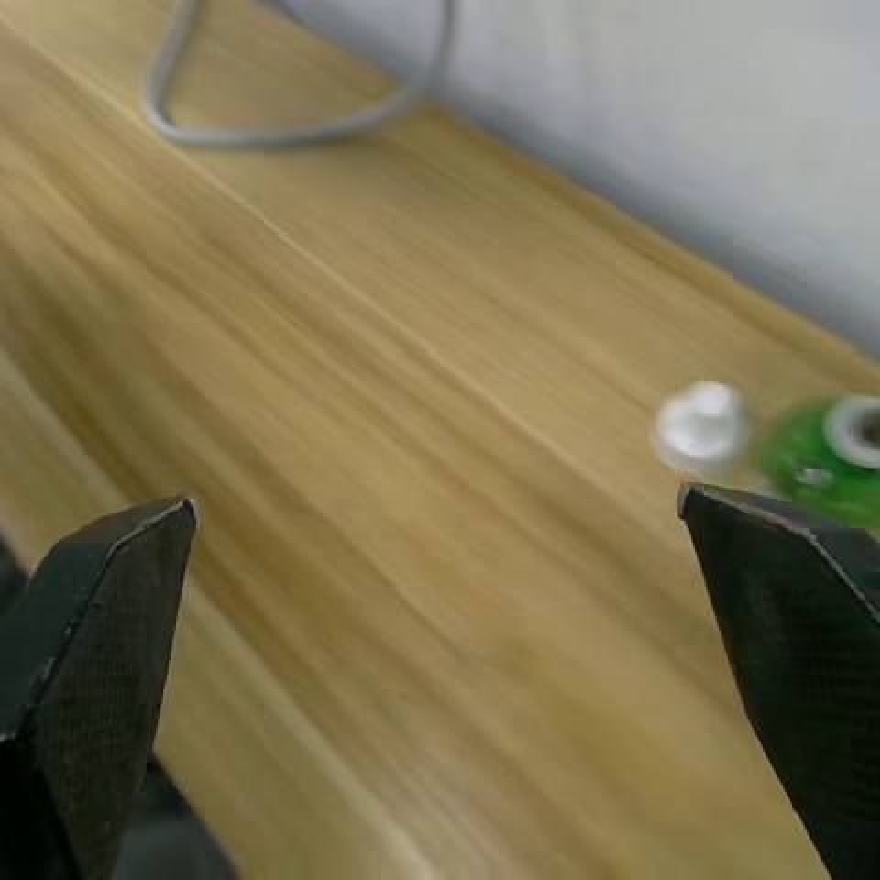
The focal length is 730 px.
spatial distance the white cap at x=701, y=429 to the green bottle at x=818, y=462 (cm): 3.9
the white cap at x=701, y=429 real width (cm): 3.1
